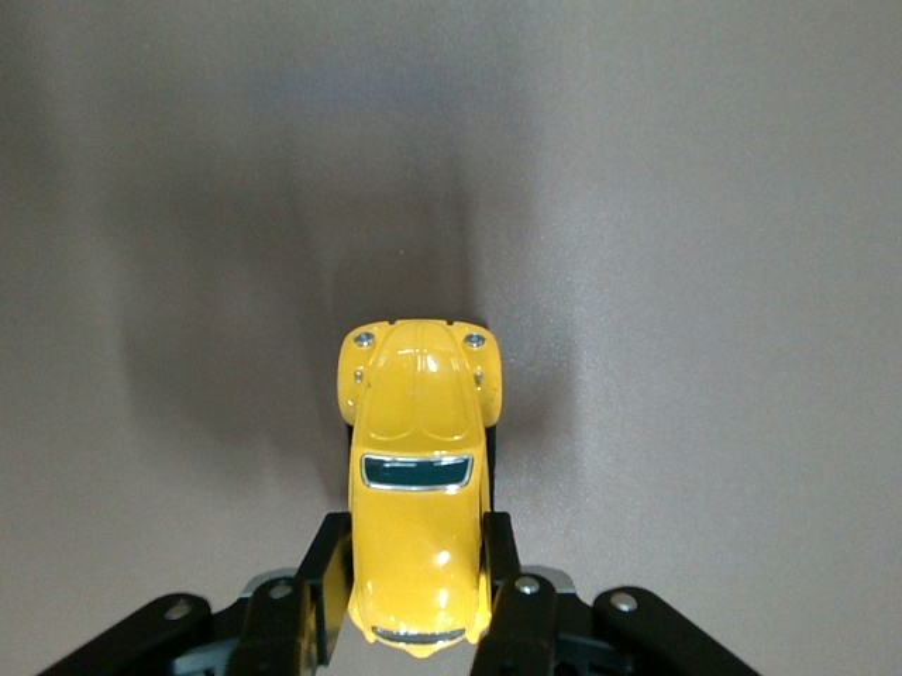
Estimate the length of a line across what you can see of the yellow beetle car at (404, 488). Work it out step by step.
Real span ≈ 3.7 cm
Edges: (350, 488), (491, 488)
Span in the image = 491 - 350 = 141 px
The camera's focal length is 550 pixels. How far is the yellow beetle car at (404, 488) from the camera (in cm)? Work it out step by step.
Distance from the camera = focal length * real span / span in the image = 550 * 3.7 / 141 = 14.4 cm
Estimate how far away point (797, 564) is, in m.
0.18
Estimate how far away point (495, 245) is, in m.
0.16
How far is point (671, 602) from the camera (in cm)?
17.9
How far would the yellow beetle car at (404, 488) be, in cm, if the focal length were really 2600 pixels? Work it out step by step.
Distance from the camera = focal length * real span / span in the image = 2600 * 3.7 / 141 = 68.2 cm
